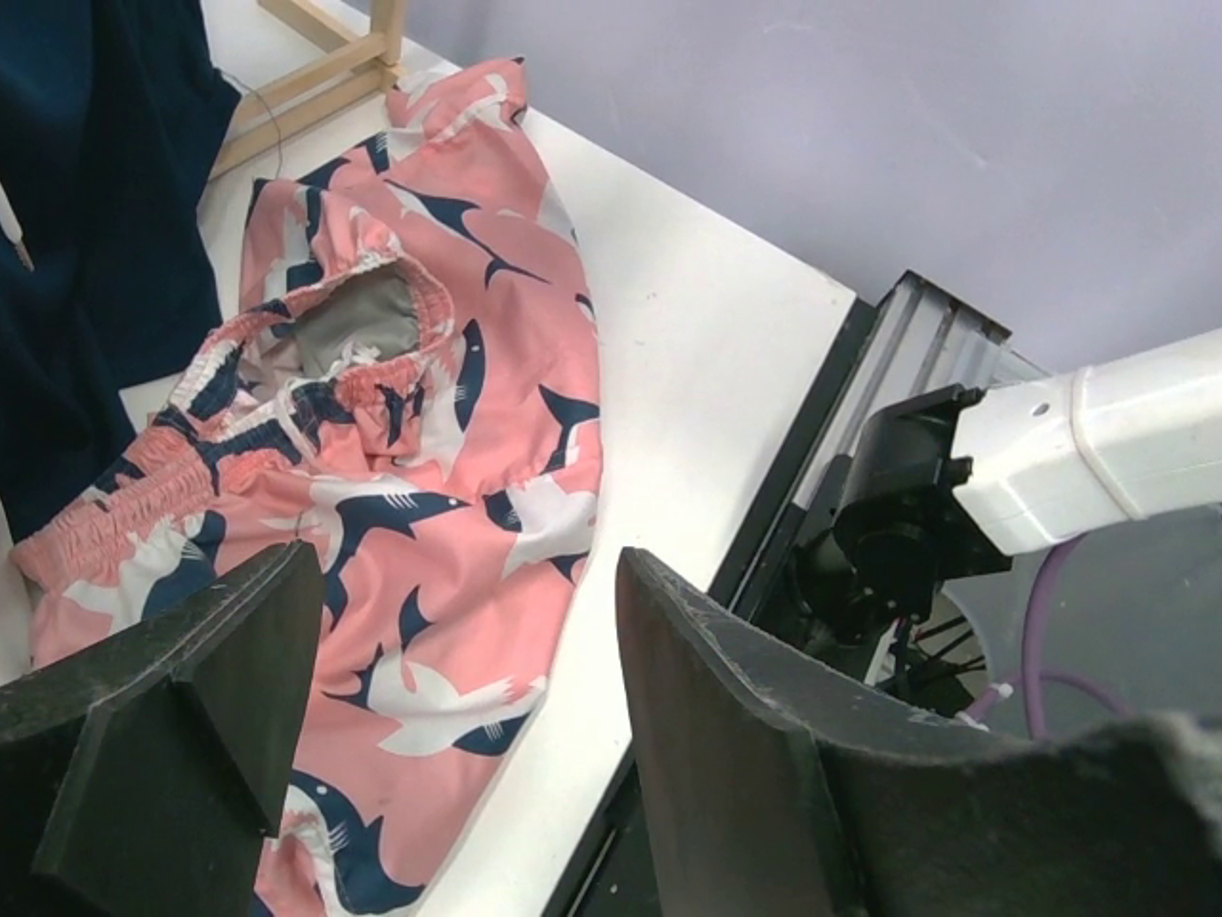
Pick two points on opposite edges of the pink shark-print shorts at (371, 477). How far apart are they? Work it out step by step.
Real span ≈ 22.9 cm
Edge pixels: (192, 361), (567, 604)
Span in the image = sqrt((567 - 192)^2 + (604 - 361)^2) = 447 px
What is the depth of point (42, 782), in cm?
6.1
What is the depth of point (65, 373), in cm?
44.9
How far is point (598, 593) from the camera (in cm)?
47.1
